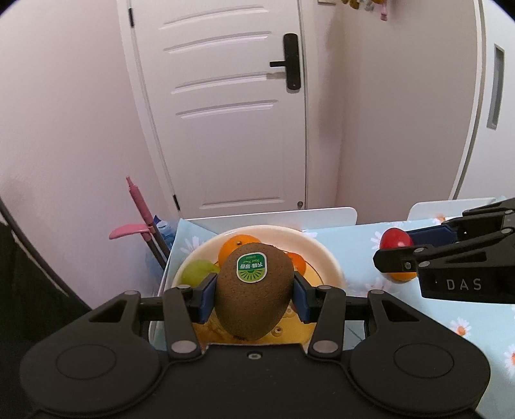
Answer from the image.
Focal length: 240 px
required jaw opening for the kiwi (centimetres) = 4.4
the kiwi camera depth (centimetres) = 12.5
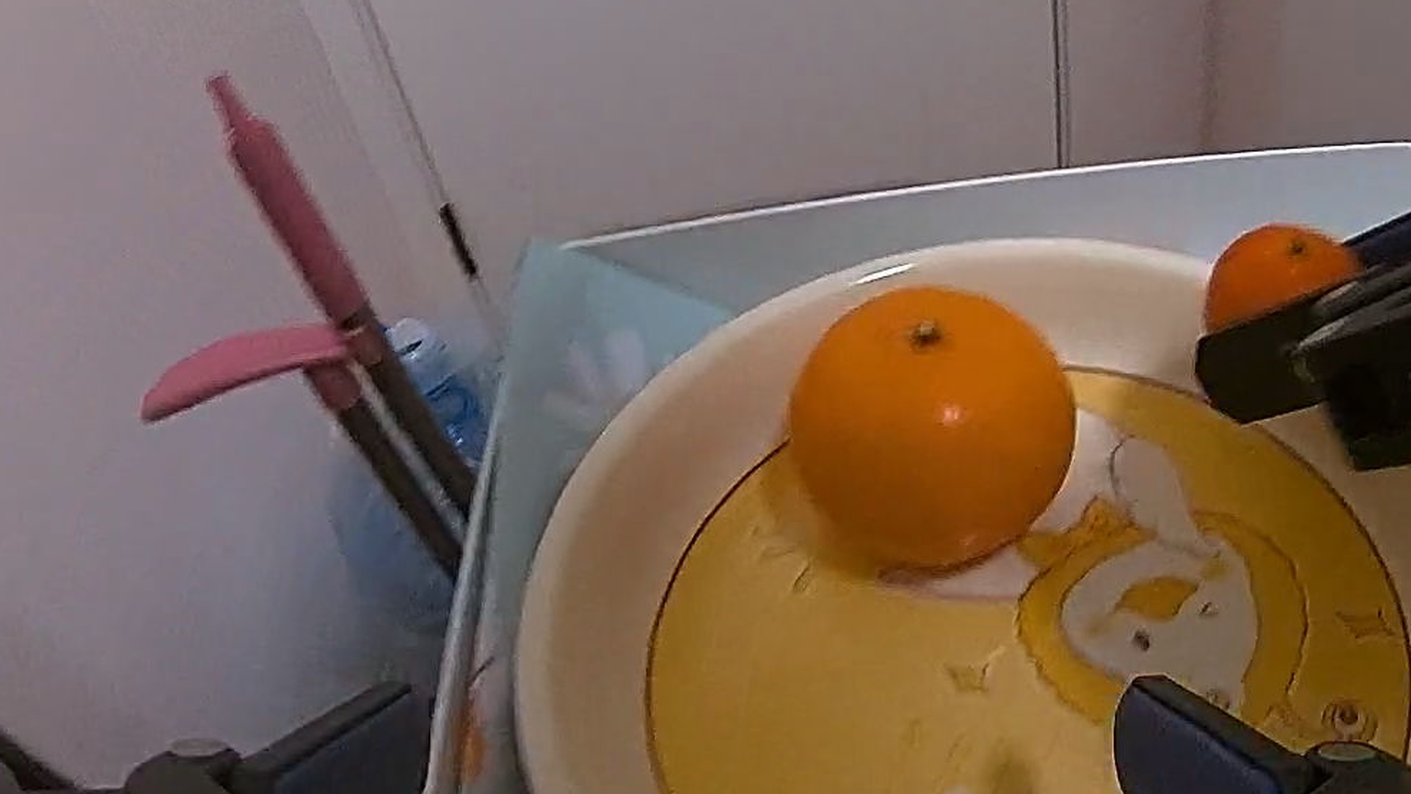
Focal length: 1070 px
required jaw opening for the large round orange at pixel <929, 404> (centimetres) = 5.9
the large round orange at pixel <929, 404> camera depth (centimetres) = 20.9
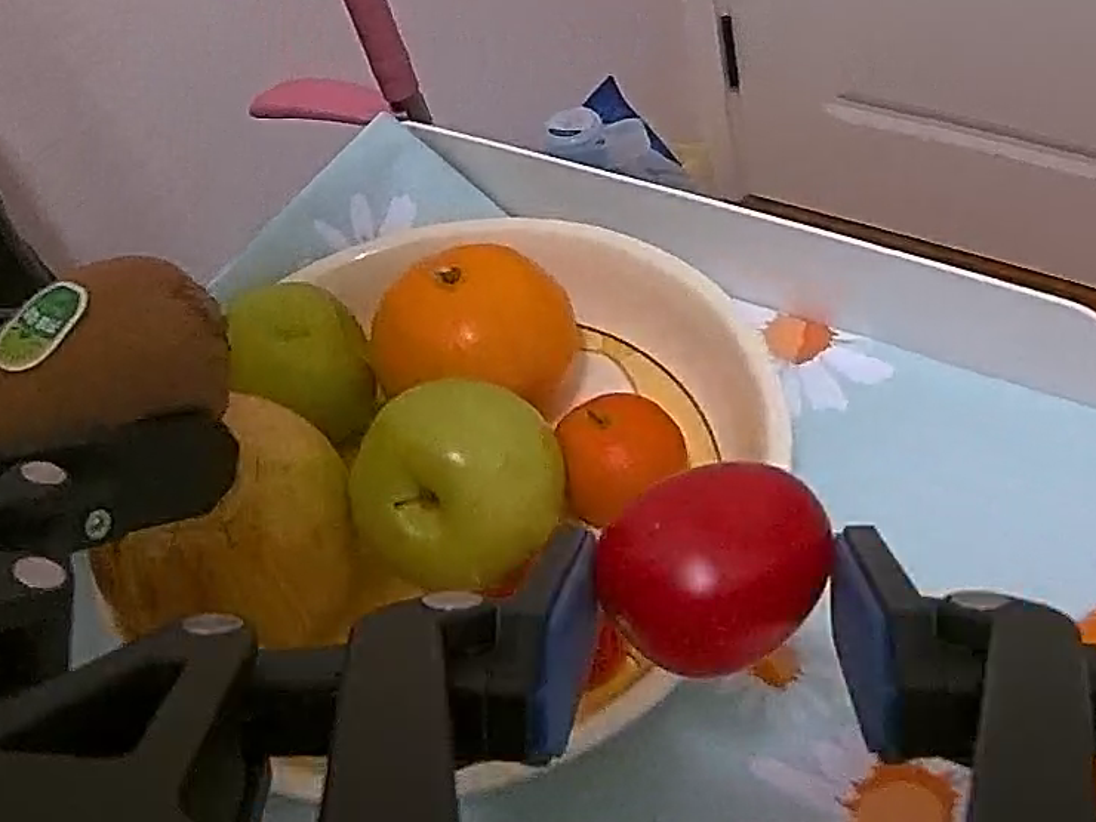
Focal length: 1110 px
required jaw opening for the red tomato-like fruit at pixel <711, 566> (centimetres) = 3.0
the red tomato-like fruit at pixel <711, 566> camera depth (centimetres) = 13.3
